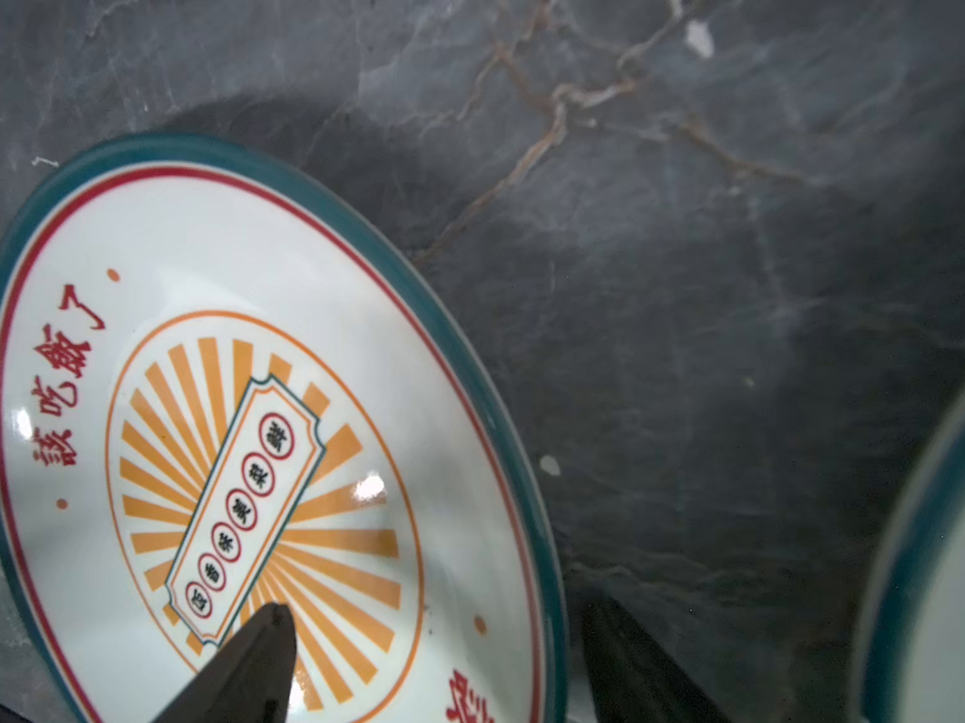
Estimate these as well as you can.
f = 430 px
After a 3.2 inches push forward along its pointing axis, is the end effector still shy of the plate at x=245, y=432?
No

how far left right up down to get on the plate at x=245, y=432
2.1 inches to the left, 0.8 inches up

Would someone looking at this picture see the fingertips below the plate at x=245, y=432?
Yes

